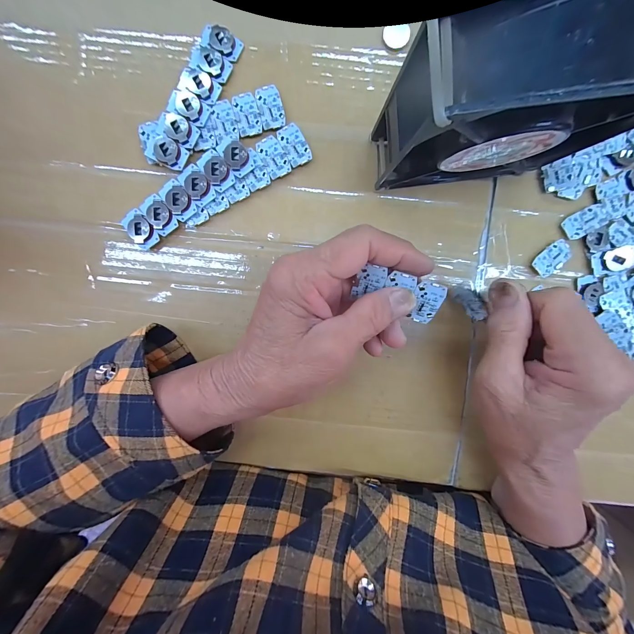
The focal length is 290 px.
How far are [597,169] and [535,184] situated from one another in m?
0.044

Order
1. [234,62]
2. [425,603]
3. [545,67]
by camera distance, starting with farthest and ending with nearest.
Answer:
[234,62], [425,603], [545,67]

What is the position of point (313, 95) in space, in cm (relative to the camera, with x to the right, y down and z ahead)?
(-0.3, -16.8, 21.9)

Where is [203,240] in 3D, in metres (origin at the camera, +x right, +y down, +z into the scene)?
(-0.089, -0.060, 0.228)

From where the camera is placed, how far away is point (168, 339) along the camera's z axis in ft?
0.744

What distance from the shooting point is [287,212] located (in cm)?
22.5

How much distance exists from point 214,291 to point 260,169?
10.0 cm

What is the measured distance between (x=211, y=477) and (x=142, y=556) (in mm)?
61

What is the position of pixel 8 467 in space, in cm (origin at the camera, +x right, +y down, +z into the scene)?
(-18.7, 9.1, 17.5)

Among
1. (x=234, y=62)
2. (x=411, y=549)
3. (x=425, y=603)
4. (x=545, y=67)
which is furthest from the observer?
(x=234, y=62)

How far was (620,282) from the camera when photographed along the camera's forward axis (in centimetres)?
22.5

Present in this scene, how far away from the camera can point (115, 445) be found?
6.59 inches

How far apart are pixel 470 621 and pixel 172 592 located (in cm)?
17.1

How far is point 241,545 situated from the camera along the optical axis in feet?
0.617

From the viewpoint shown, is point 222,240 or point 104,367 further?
point 222,240

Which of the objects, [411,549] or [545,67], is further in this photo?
[411,549]

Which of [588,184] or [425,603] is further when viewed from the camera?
[588,184]

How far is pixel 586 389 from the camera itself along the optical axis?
0.146m

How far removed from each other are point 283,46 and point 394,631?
384 millimetres

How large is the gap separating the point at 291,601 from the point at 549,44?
28.0 cm

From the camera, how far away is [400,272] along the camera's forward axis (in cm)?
17.1

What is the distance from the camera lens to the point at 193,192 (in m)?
0.214

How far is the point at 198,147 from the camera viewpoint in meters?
0.217
